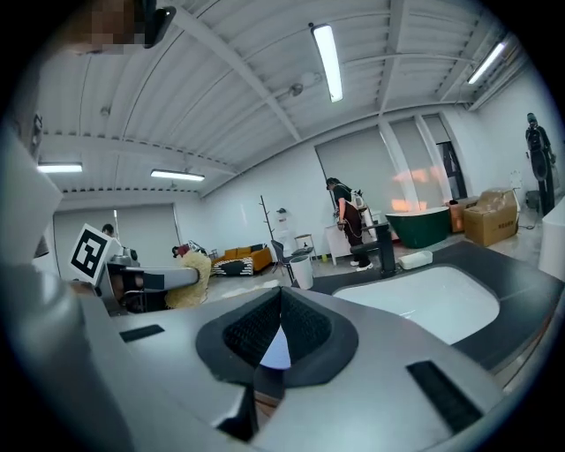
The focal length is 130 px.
Q1. The point at (228, 221) is less than 1.7 m from camera, true?
(A) No
(B) Yes
A1. (A) No

Q2. The point at (372, 165) is less than 5 m from camera, true?
(A) No
(B) Yes
A2. (B) Yes

Q3. The point at (368, 175) is less than 1 m from camera, true?
(A) Yes
(B) No
A3. (B) No

Q4. The point at (344, 172) is less than 1.3 m from camera, true?
(A) No
(B) Yes
A4. (A) No

Q5. The point at (342, 169) is less than 5.1 m from camera, true?
(A) Yes
(B) No
A5. (A) Yes

